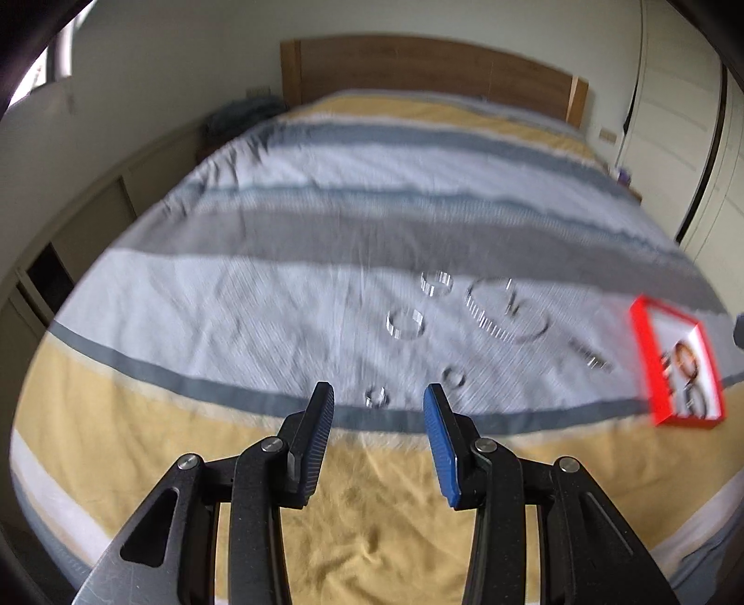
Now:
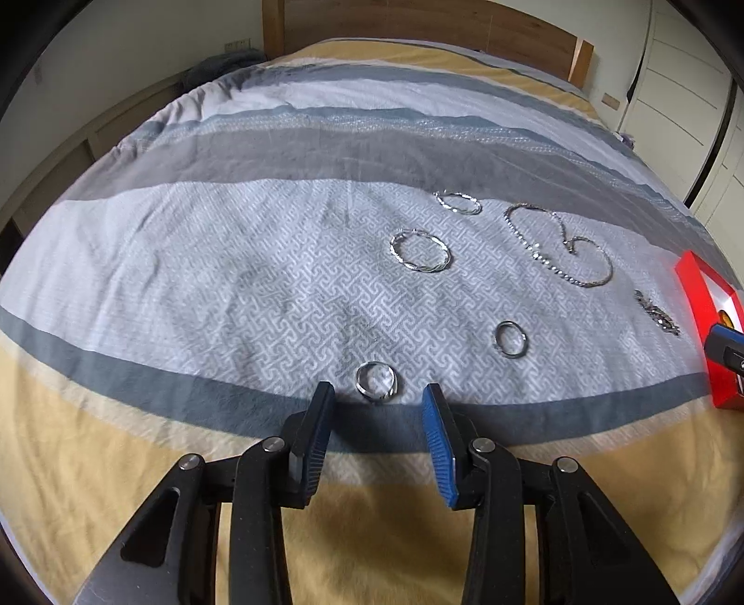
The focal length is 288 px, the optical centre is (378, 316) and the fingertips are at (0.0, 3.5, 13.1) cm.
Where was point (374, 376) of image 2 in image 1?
[374, 395]
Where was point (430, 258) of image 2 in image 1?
[410, 329]
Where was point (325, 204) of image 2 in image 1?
[347, 287]
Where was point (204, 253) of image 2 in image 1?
[271, 320]
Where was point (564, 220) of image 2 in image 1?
[517, 286]
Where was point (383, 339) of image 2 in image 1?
[379, 375]
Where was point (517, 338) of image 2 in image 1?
[458, 375]
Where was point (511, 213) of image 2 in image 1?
[473, 289]
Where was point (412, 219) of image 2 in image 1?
[402, 298]
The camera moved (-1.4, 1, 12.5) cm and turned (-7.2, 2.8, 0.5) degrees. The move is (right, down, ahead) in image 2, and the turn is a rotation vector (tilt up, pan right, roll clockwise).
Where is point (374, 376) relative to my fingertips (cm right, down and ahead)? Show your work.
Match in image 1: (374, 395)
Lens distortion: too large to triangulate
Estimated depth ≈ 13.0 cm
Right of the camera = (x - centre x) × depth / focal length = (374 - 378) × 13.0 / 288 = -0.2 cm
Down from the camera = (y - centre y) × depth / focal length = (376 - 316) × 13.0 / 288 = 2.7 cm
From the fingertips = (right, down, depth) - fingertips = (-0.2, 2.7, 13.0) - (0.0, 3.5, 13.1) = (-0.2, -0.8, -0.1) cm
Is that point where the fingertips would close? yes
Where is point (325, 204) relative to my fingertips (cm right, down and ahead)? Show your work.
Match in image 1: (347, 287)
Lens distortion: too large to triangulate
Estimated depth ≈ 20.1 cm
Right of the camera ≈ -3.9 cm
Down from the camera ≈ -8.4 cm
From the fingertips = (right, down, depth) - fingertips = (-3.9, -8.4, 20.1) - (0.0, 3.5, 13.1) = (-3.9, -11.9, 7.0) cm
Is that point where the fingertips would close? no
